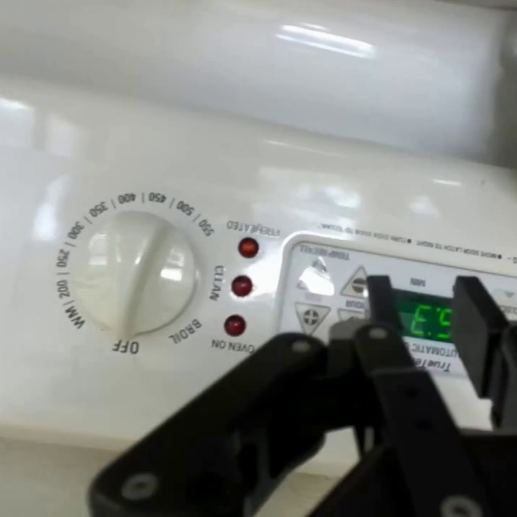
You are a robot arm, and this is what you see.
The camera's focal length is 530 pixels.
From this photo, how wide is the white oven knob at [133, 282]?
4.7cm.
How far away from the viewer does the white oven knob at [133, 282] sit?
21.4cm.
